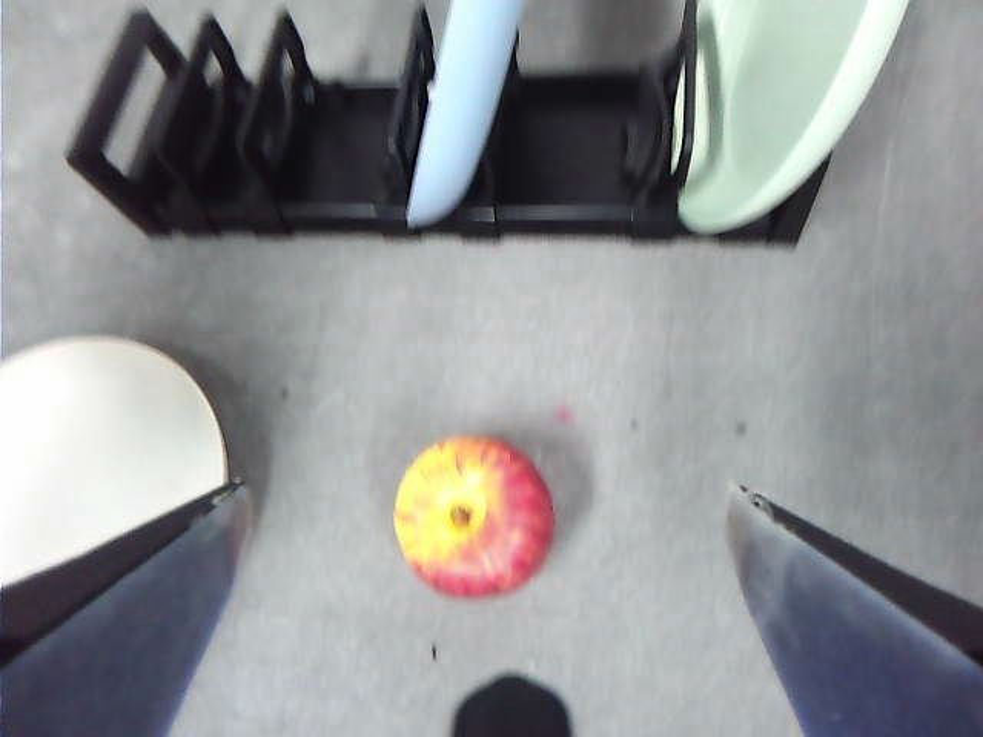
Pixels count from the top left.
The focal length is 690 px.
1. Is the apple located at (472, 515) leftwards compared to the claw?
yes
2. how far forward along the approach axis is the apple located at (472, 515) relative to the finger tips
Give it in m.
approx. 0.135 metres
